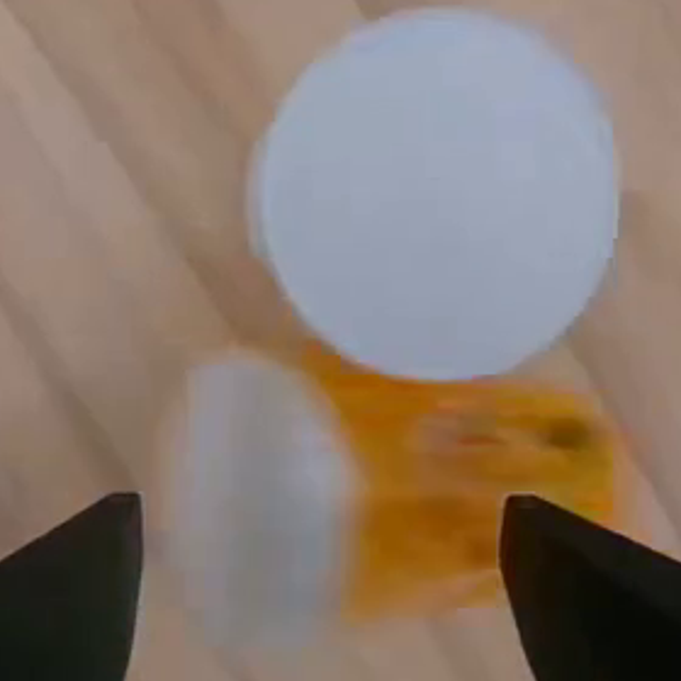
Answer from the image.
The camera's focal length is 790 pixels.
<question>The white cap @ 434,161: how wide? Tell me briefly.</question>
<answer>The white cap @ 434,161 is approximately 4.5 centimetres in width.</answer>
